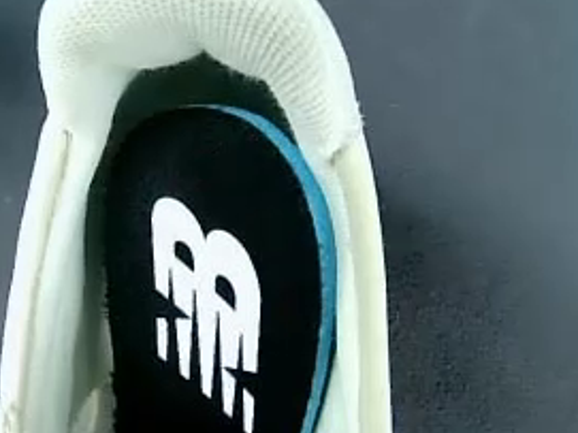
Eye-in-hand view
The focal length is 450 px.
1. What's the range from the camera to the insole @ (218, 265)? [inches] Tell me briefly.
3.5 inches or so.
2. At what distance from the camera does pixel (77, 382) appear? [inches] Tell me briefly.
Depth: 3.7 inches.
3. Tell me which of pixel (508, 184) and pixel (346, 289) is more distant from the lens. Tell me briefly.
Farther: pixel (508, 184)
